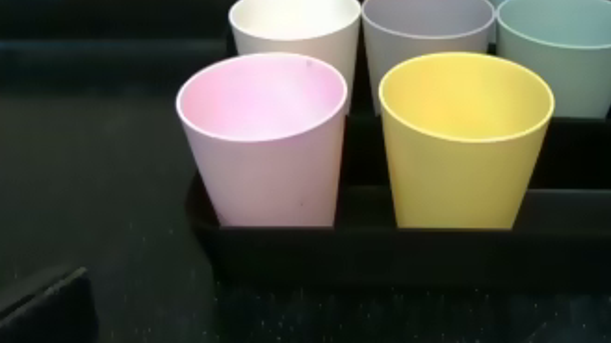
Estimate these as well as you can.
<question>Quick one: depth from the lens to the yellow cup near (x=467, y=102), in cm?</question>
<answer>Approx. 30.2 cm.</answer>
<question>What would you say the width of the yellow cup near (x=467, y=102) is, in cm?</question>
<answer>Approx. 6.5 cm.</answer>
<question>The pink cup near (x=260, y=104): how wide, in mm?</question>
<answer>Approx. 65 mm.</answer>
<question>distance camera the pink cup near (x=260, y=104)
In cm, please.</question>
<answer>Approx. 30.3 cm.</answer>
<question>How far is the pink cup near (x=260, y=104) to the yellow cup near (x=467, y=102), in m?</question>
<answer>Approx. 0.103 m.</answer>
